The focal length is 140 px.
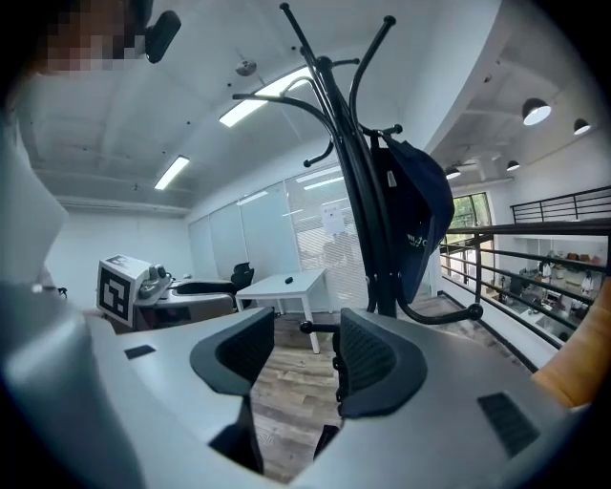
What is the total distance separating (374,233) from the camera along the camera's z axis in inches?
7.57

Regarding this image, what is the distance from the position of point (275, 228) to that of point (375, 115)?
266.9cm

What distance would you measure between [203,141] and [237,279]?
272.1 centimetres

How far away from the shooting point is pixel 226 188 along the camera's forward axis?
284.5 centimetres

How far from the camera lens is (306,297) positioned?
1.32 meters

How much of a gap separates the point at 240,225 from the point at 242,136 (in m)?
1.80

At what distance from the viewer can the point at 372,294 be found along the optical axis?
206 millimetres

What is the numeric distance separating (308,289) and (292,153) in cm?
228.4

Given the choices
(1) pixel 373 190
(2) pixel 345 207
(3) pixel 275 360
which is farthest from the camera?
(2) pixel 345 207

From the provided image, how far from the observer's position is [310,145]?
224.1 cm

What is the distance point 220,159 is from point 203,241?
2.01 metres

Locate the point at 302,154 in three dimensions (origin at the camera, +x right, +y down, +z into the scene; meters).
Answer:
(-0.085, -1.499, 2.296)

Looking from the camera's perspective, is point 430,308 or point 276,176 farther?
point 276,176

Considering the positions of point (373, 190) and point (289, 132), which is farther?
point (289, 132)

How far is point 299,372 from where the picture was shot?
42.44 inches

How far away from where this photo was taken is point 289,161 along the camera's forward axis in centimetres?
237.3

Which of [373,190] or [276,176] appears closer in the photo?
[373,190]

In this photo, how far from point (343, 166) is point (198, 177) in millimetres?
4366

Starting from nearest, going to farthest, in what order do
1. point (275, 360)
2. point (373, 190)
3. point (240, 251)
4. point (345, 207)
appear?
point (373, 190) < point (275, 360) < point (345, 207) < point (240, 251)

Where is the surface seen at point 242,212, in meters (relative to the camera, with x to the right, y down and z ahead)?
(-1.292, -0.549, 2.695)

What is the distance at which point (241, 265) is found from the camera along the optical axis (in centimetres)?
222.4

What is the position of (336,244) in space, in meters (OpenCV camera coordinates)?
(0.446, 0.059, 2.144)

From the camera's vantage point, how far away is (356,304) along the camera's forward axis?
6.794ft
